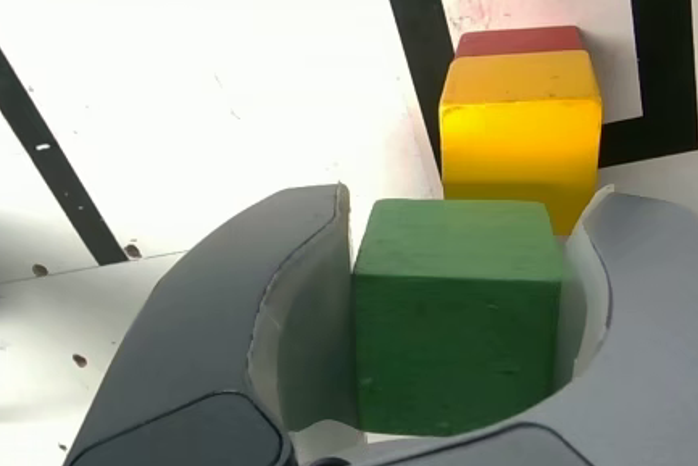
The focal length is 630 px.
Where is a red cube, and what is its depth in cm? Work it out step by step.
Position in the image: (519, 37)
Endpoints: (457, 45), (581, 37)
Span in the image = sqrt((581 - 457)**2 + (45 - 37)**2) = 124 px
Actual span ~ 4.0 cm
Distance from the camera = focal length * actual span / span in the image = 630 * 4.0 / 124 = 20.3 cm
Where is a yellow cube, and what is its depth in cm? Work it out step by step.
Position in the image: (519, 141)
Endpoints: (442, 142), (598, 142)
Span in the image = 598 - 442 = 156 px
Actual span ~ 3.7 cm
Distance from the camera = focal length * actual span / span in the image = 630 * 3.7 / 156 = 14.9 cm
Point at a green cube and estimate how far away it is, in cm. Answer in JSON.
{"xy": [457, 316], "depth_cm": 11.6}
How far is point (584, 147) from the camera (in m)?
0.152
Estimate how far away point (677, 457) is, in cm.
5.8
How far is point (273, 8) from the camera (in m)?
0.238
